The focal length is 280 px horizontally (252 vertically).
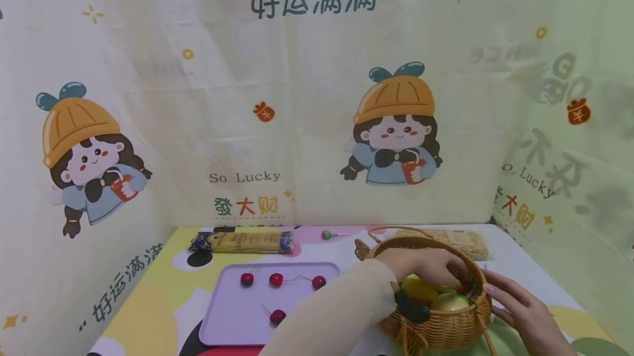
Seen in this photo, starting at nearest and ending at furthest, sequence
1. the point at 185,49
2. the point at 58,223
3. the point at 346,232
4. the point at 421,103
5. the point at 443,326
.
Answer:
the point at 443,326, the point at 58,223, the point at 185,49, the point at 421,103, the point at 346,232

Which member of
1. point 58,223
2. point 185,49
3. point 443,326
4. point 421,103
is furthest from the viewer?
point 421,103

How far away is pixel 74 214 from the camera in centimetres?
59.2

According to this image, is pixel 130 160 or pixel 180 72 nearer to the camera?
pixel 180 72

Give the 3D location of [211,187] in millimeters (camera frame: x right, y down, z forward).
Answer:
(-323, 33, 830)

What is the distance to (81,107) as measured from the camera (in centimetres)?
58.8

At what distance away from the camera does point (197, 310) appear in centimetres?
61.0

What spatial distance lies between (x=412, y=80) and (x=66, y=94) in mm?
790

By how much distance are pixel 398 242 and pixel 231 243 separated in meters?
0.446

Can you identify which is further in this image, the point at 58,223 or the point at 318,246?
the point at 318,246

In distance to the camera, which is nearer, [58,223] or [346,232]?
[58,223]

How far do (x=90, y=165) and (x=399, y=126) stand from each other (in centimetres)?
78.7

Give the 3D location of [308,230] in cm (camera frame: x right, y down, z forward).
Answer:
(-2.6, 17.9, 85.8)

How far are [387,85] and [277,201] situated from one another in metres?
0.476

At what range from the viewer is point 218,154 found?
788 millimetres

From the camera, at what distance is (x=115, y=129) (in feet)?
2.230

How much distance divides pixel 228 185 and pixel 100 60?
0.470 m

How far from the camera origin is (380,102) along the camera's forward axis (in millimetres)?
726

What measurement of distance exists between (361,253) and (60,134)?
2.362 ft

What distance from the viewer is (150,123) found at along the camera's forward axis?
714 millimetres

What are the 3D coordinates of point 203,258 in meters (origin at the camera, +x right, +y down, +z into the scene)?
(-0.316, 0.249, 0.762)

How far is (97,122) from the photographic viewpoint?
632 mm

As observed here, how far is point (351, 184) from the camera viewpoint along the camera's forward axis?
0.838 meters
